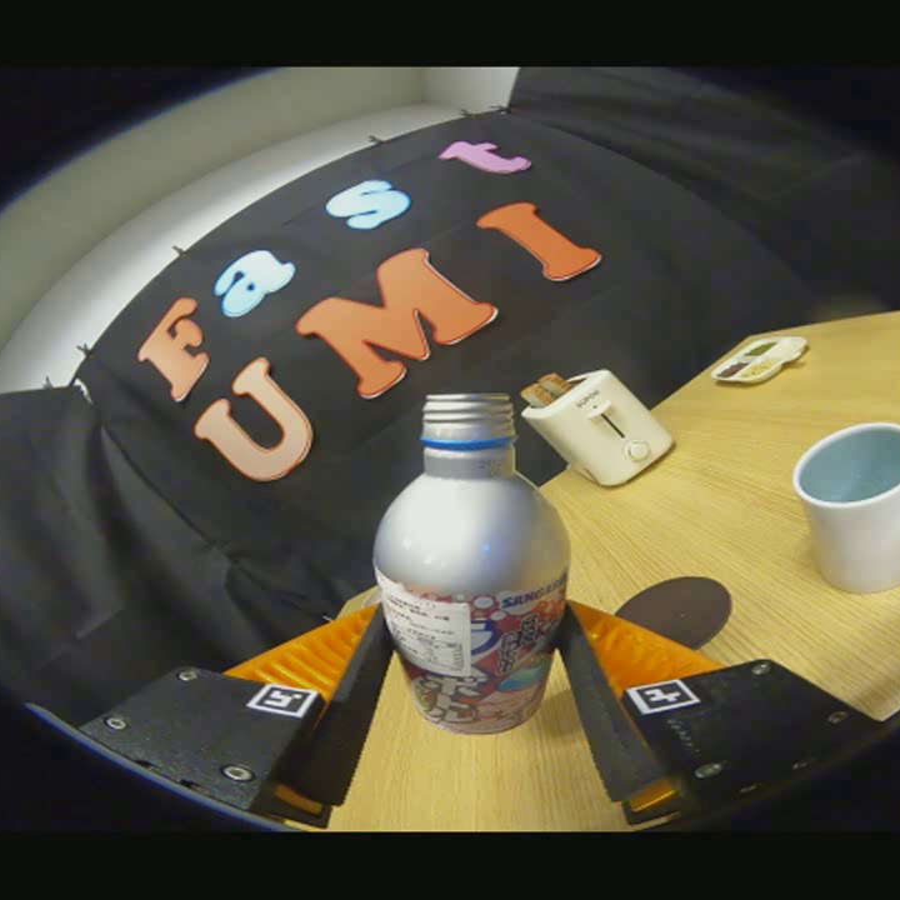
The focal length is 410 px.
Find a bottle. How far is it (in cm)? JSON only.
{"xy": [470, 541], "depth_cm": 10.5}
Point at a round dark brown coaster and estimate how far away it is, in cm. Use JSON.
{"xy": [681, 608], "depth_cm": 25.7}
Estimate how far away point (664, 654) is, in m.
0.09
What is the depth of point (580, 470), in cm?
61.7
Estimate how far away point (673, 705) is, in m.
0.06
